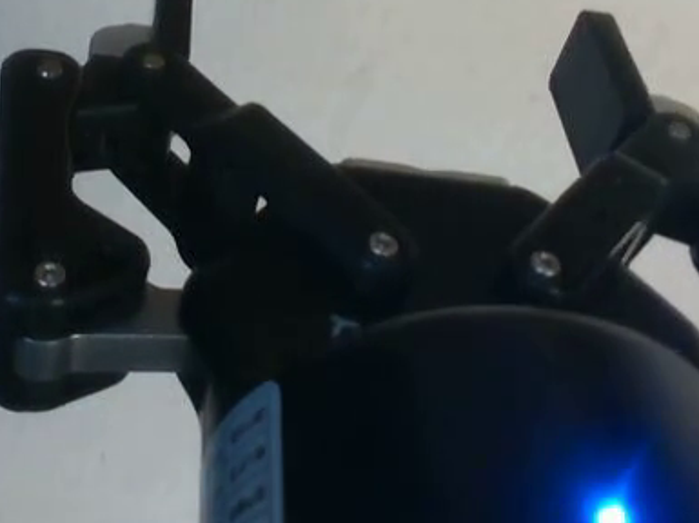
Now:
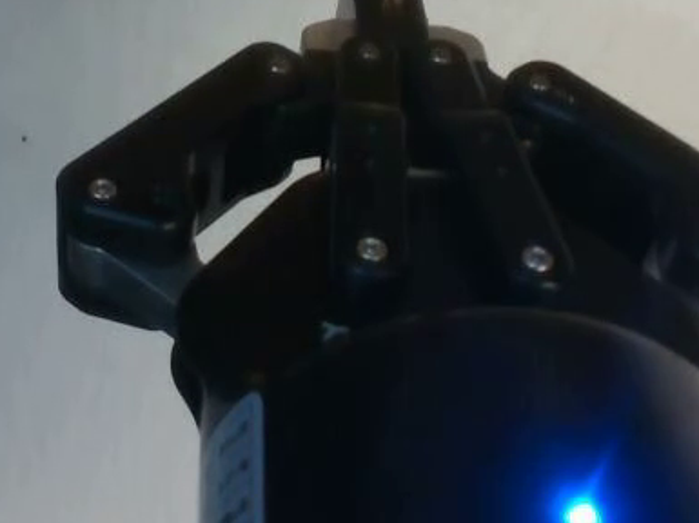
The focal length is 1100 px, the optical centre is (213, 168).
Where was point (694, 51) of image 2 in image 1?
out of view
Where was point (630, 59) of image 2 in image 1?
out of view
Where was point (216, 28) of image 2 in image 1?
out of view
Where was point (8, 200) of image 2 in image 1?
out of view
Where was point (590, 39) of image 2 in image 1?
out of view
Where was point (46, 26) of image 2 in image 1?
out of view
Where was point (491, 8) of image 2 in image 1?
out of view
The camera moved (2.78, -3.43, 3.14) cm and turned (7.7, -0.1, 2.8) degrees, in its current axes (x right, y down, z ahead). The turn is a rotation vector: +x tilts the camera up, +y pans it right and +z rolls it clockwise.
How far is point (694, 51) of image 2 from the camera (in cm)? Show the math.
Same point in image 1: out of view, so can't triangulate
Estimated depth: about 42.2 cm
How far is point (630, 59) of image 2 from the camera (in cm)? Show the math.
Same point in image 1: out of view, so can't triangulate
Estimated depth: about 42.3 cm
